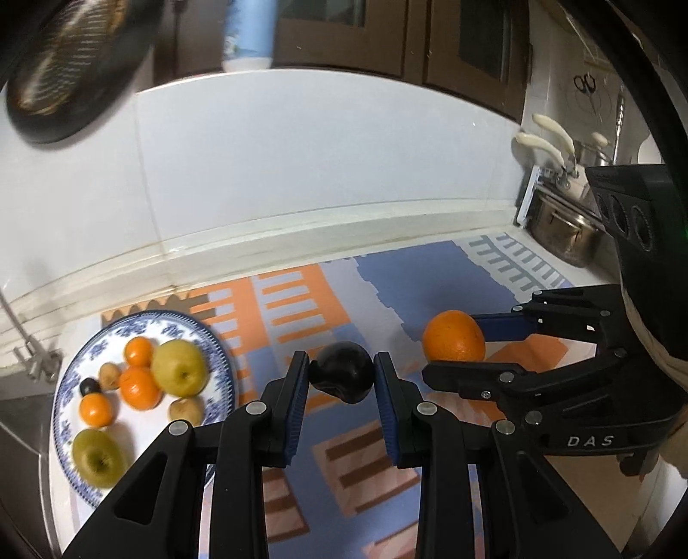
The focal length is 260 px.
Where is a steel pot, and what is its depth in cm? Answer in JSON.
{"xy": [563, 227], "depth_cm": 39.8}
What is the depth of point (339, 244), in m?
0.369
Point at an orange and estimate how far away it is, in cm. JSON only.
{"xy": [453, 336], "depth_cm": 14.0}
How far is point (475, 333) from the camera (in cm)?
14.2
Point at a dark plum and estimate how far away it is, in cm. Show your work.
Pixel: (341, 377)
Endpoints: (331, 395), (355, 343)
Size in pixels = √((355 - 331)² + (395 - 343)²) = 57 px
Actual size ≈ 2.7 cm
Depth = focal length × actual size / size in pixels = 260 × 2.7 / 57 = 12.3 cm
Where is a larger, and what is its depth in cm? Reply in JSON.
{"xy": [178, 367], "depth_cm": 16.5}
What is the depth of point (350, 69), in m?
0.281
